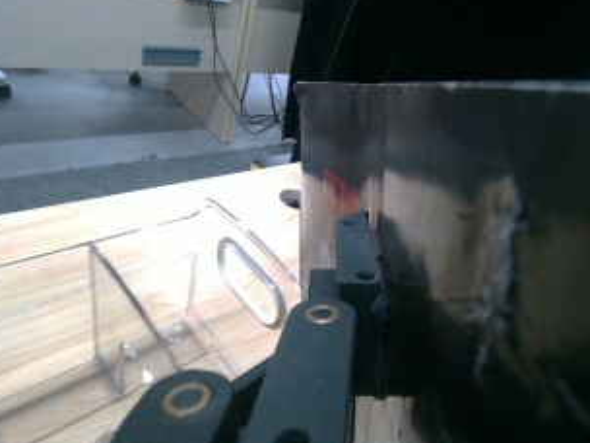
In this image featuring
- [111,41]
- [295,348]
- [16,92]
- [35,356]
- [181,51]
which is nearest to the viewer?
[295,348]

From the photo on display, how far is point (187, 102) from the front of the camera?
209.7cm

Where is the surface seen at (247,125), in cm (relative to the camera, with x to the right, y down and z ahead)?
(-22.0, -45.7, 203.6)

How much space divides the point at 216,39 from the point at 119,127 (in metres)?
0.556

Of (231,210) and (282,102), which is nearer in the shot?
(231,210)

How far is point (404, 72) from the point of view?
1641 millimetres

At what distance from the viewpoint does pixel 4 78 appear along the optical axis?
68.78 inches

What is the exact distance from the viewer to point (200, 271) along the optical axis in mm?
360

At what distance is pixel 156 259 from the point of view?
1.099 feet

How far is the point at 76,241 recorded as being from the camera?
45.6 cm

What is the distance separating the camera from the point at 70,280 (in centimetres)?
29.5

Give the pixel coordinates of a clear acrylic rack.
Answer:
(119, 302)

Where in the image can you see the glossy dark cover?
[524,282]

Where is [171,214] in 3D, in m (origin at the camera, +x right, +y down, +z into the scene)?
(-0.147, -0.008, 0.526)

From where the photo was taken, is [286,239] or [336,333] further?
[286,239]

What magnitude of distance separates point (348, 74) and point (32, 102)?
128.9 centimetres

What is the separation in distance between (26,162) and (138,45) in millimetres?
543

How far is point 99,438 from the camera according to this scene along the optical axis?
31.1 cm

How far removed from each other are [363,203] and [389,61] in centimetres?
173.7
